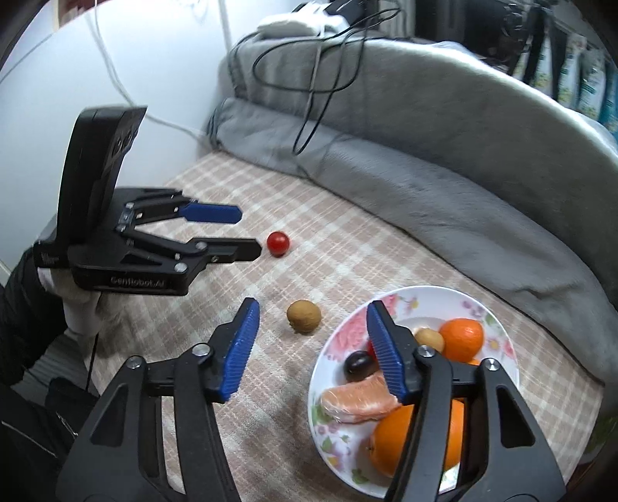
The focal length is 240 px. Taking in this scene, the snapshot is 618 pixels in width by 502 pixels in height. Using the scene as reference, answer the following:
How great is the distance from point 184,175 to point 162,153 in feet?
0.232

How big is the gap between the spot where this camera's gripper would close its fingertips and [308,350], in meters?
0.088

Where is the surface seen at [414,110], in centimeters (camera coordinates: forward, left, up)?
(21.6, -11.5, 14.8)

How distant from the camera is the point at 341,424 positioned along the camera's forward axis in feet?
0.442

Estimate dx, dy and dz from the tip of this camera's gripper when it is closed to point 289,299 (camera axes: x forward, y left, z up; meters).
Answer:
(0.100, 0.022, -0.018)

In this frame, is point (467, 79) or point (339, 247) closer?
point (467, 79)

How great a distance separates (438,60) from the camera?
158 millimetres

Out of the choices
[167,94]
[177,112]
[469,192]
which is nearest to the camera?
[469,192]

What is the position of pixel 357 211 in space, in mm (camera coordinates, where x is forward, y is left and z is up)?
(298, -60, 41)

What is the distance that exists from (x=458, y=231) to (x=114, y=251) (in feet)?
0.981

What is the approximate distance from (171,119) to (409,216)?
44.0 cm

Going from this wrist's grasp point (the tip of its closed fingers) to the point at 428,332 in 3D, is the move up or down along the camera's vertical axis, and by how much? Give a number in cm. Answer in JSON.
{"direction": "down", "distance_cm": 2.8}

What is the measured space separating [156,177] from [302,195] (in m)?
0.313

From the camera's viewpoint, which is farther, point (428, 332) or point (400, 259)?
point (400, 259)

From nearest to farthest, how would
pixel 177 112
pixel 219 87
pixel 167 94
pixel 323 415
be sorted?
pixel 323 415 < pixel 167 94 < pixel 177 112 < pixel 219 87

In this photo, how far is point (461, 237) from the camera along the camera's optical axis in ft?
0.723

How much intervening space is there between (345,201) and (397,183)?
83 millimetres

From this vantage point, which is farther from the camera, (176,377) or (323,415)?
(323,415)

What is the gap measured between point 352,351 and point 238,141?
0.384 metres

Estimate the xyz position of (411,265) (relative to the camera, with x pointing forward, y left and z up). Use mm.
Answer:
(242, -109, -24)

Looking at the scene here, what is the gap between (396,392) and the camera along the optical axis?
0.065 metres

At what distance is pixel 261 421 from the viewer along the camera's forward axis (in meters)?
0.153

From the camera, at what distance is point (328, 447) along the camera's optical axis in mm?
118

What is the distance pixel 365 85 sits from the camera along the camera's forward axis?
0.235 metres

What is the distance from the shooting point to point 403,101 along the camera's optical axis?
0.218 meters

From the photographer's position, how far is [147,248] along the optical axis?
0.414 feet

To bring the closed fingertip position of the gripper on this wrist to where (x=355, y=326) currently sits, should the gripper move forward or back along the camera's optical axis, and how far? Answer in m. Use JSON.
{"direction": "forward", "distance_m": 0.048}
